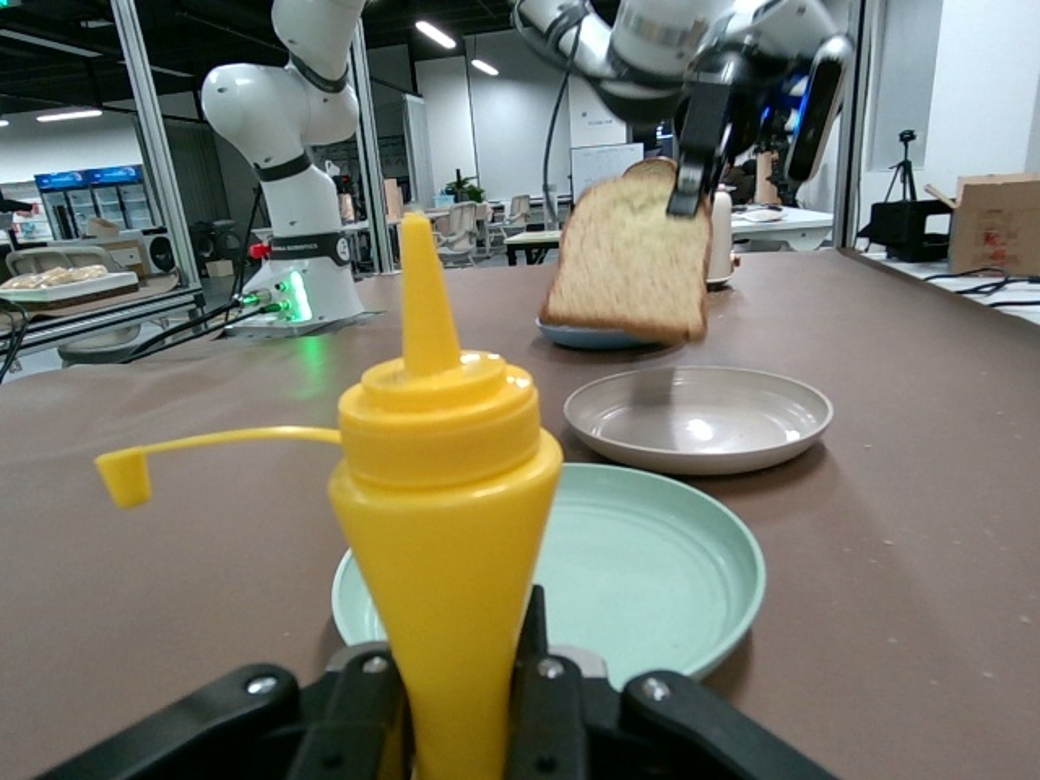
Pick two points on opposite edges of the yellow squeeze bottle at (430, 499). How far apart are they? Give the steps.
True size ≈ 3.5 cm
Opposite edges: (332, 481), (545, 521)
Size in pixels = √((545 - 332)² + (521 - 481)²) = 217 px
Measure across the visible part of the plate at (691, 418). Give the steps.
True size ≈ 18.6 cm
Opposite edges: (567, 420), (829, 420)
Size in pixels = 829 - 567 = 262 px
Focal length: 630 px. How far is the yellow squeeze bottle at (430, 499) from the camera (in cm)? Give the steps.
Depth = focal length × true size / size in pixels = 630 × 3.5 / 217 = 10.2 cm
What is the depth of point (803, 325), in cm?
80.0
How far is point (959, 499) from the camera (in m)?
0.367
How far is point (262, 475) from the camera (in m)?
0.477
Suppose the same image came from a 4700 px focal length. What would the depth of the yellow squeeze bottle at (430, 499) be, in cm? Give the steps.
Depth = focal length × true size / size in pixels = 4700 × 3.5 / 217 = 75.8 cm
